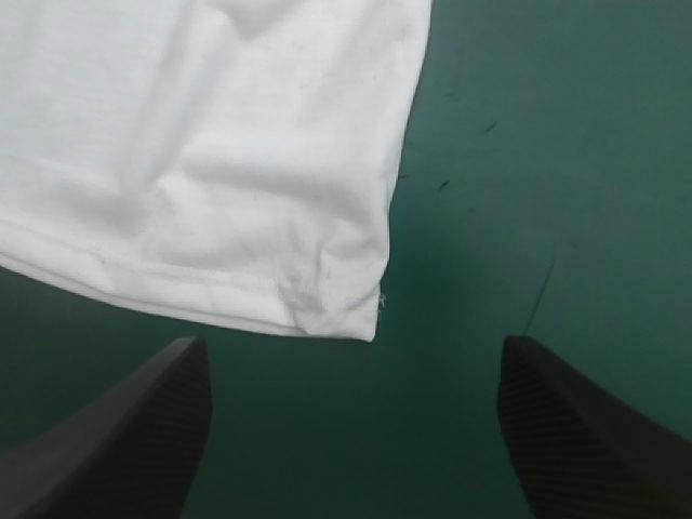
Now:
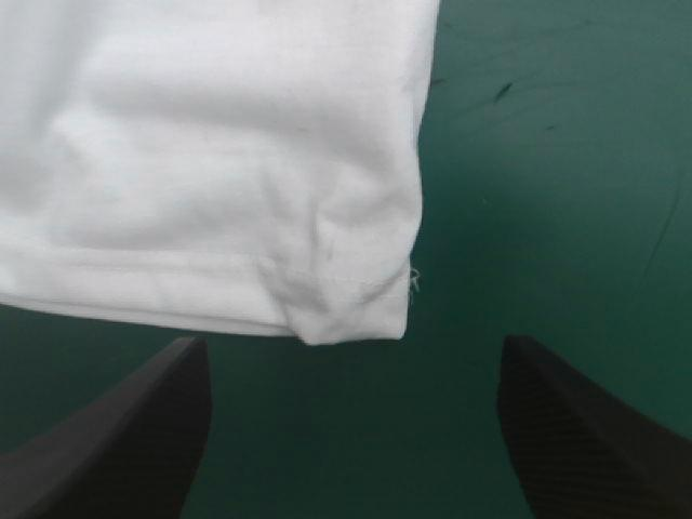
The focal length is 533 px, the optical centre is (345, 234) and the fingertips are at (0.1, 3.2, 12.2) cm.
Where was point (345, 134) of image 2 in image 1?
[343, 201]
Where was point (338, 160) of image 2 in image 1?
[338, 217]
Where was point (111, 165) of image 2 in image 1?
[191, 211]
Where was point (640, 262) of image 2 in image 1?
[532, 301]
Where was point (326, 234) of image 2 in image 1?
[326, 263]
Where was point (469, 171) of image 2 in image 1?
[420, 231]
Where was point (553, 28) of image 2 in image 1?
[473, 151]
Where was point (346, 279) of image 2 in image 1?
[337, 292]
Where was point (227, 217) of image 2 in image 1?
[262, 251]
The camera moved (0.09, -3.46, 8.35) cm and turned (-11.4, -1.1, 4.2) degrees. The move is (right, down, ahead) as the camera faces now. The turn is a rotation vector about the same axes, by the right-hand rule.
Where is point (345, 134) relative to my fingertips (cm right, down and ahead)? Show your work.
In image 1: (343, 201)
Lens distortion: small
Without the rotation = (343, 201) rotated by (11.4, 1.1, -4.2) degrees = (347, 92)
Disparity in y = 92 - 134 = -42 px
Pixels from centre = 92 - 234 = -142 px
Depth = (focal length · move down - pixels from centre · move ahead) / disparity = (533 · (-3.46) - (-142) · 8.35) / (-42) = (-1844.18 - (-1185.7)) / (-42) = -658.48 / (-42) = 15.7 cm
Right of the camera = (x - centre x) · depth / focal length = (345 - 345) · 15.7 / 533 = 0.0 cm
Down from the camera = (y - centre y) · depth / focal length = (134 - 234) · 15.7 / 533 = -2.9 cm
From the fingertips = (right, down, depth) - fingertips = (0.0, -2.9, 15.7) - (0.1, 3.2, 12.2) = (-0.1, -6.1, 3.5) cm
Between the fingers? no
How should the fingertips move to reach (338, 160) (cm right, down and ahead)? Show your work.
In image 1: (338, 217)
Lens distortion: small
Without the rotation = (338, 217) rotated by (11.4, 1.1, -4.2) degrees = (343, 109)
Disparity in y = 109 - 160 = -51 px
Pixels from centre = 109 - 234 = -125 px
Depth = (focal length · move down - pixels from centre · move ahead) / disparity = (533 · (-3.46) - (-125) · 8.35) / (-51) = (-1844.18 - (-1043.75)) / (-51) = -800.43 / (-51) = 15.7 cm
Right of the camera = (x - centre x) · depth / focal length = (338 - 345) · 15.7 / 533 = -0.2 cm
Down from the camera = (y - centre y) · depth / focal length = (160 - 234) · 15.7 / 533 = -2.2 cm
From the fingertips = (right, down, depth) - fingertips = (-0.2, -2.2, 15.7) - (0.1, 3.2, 12.2) = (-0.3, -5.4, 3.5) cm
Between the fingers? no
